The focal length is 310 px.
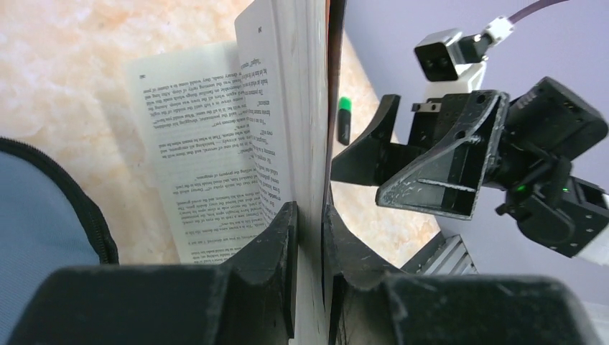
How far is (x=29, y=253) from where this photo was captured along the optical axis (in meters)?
0.171

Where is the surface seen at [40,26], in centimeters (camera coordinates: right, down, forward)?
(-26.9, -14.5, 30.7)

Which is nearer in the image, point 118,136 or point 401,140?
point 118,136

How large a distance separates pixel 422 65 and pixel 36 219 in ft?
1.077

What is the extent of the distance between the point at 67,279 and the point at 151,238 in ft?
0.990

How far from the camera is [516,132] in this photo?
0.951ft

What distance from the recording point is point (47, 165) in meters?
0.189

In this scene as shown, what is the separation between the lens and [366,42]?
0.805 m

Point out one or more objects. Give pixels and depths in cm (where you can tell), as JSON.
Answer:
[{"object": "cover", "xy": [335, 57]}, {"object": "green-capped marker", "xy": [344, 118], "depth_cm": 58.6}]

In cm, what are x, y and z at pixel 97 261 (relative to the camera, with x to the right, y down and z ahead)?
(-12.9, 5.4, 18.6)

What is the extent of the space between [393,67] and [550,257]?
542mm

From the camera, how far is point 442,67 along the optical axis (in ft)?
0.957

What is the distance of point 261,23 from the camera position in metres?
0.150

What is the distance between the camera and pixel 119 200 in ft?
0.969

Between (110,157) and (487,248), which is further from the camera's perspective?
(487,248)

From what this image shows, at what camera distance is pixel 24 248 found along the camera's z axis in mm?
171

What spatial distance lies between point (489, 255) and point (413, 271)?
0.266 m

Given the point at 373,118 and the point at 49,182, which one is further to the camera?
the point at 373,118
